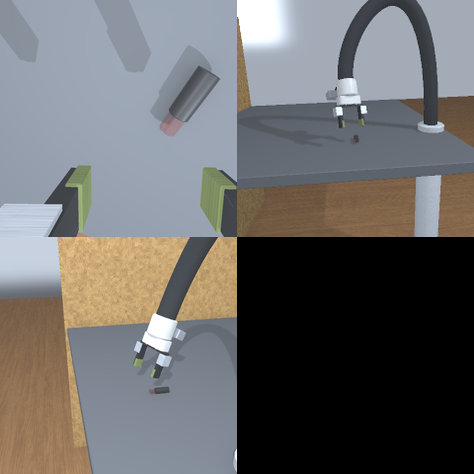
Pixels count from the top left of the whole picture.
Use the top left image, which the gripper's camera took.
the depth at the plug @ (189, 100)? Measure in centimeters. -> About 12.0cm.
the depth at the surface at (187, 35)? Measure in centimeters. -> About 11.6cm.
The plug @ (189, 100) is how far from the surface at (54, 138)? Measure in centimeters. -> About 11.2cm.
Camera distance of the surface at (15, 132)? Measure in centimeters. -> About 16.8cm.
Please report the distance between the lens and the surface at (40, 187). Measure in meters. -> About 0.197m.
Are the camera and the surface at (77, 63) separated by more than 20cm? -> No.
